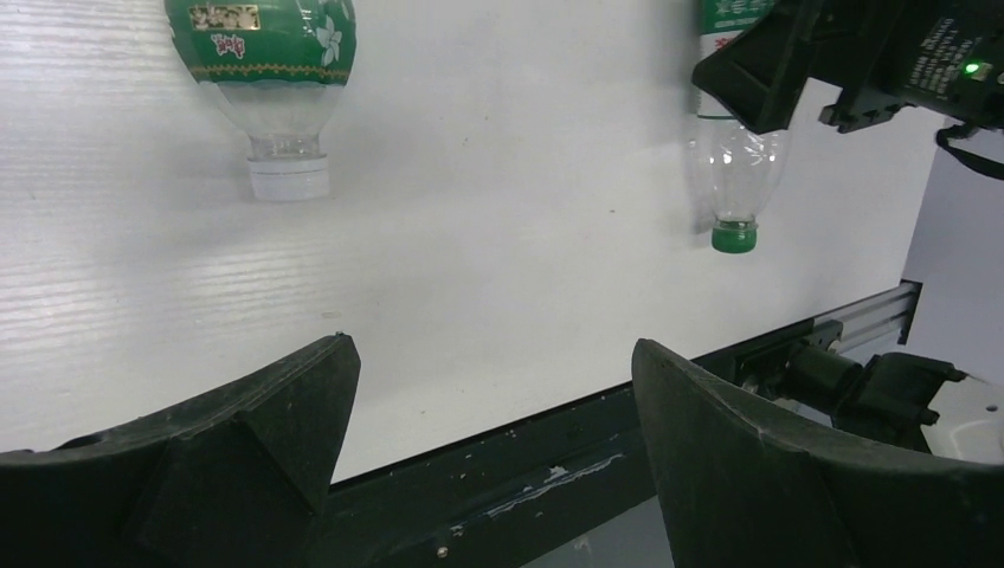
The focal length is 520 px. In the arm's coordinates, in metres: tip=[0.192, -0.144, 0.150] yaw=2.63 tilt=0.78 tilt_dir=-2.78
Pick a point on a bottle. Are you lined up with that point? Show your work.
Bottle: at (737, 159)
Going straight down, the gripper lands at: (351, 246)
Gap right in the image ≈ 0.306 m
Gap up in the image ≈ 0.034 m
Image right, in the arm's axes = (cos(yaw), sin(yaw)) = (cos(2.63), sin(2.63)) = (-0.872, 0.490)
Image up, in the arm's axes = (-sin(yaw), cos(yaw)) = (-0.490, -0.872)
Move = gap right * image right + gap up * image up = 0.306 * (-0.872, 0.490) + 0.034 * (-0.490, -0.872) = (-0.283, 0.120) m
New position = tip + move = (0.192, -0.144) + (-0.283, 0.120) = (-0.091, -0.024) m
Distance to move = sqrt((-0.283)^2 + 0.120^2) = 0.307 m
Lined up (within 0.02 m)? 0.307 >= 0.02, so no
